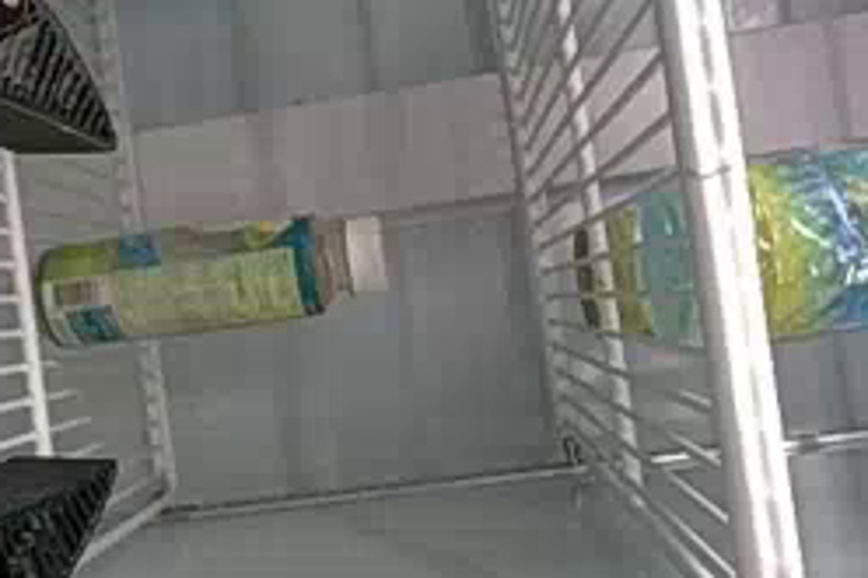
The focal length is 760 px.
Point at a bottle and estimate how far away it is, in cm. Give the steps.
Location: (162, 281)
Endpoints: (41, 298), (382, 256)
Size in the image = √((382 − 41)² + (298 − 256)²) = 344 px
Actual size ≈ 17.4 cm
Depth = focal length × actual size / size in the image = 760 × 17.4 / 344 = 38.4 cm
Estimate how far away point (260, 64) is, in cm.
55.4
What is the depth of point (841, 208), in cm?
23.1
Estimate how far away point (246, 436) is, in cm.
54.7
